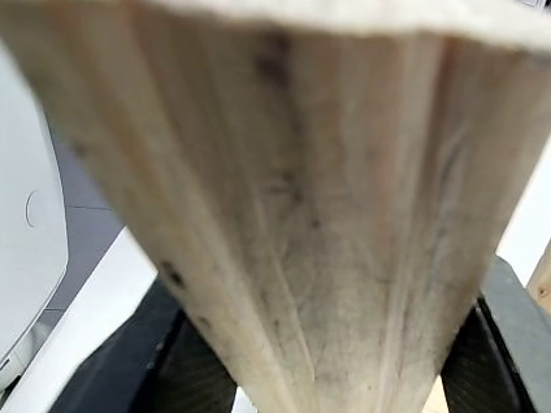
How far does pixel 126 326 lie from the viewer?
67 millimetres

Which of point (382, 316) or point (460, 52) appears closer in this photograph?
point (460, 52)

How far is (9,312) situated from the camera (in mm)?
229

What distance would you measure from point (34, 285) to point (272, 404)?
218 millimetres

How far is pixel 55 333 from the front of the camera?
11.56 inches

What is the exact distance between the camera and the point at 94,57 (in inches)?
1.53

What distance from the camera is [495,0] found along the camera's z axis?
40 millimetres

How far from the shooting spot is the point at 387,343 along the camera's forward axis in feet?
0.20

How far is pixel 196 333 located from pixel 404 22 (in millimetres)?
55

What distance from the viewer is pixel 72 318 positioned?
30.3 centimetres

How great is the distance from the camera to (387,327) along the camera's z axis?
58 millimetres

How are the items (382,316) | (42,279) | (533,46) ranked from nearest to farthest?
(533,46), (382,316), (42,279)

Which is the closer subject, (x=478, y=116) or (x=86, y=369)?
(x=478, y=116)

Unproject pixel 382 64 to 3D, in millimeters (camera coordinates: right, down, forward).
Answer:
(10, -13, 37)

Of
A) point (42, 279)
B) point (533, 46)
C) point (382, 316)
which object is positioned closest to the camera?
point (533, 46)

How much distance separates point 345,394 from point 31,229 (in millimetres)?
227

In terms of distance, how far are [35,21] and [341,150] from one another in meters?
0.03

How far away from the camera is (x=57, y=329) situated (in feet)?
0.97

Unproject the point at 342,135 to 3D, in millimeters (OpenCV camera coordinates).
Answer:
(7, -8, 41)

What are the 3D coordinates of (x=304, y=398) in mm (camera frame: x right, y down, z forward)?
(6, 36, 73)

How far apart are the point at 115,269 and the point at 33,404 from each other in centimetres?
11.5

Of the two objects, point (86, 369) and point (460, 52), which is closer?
point (460, 52)
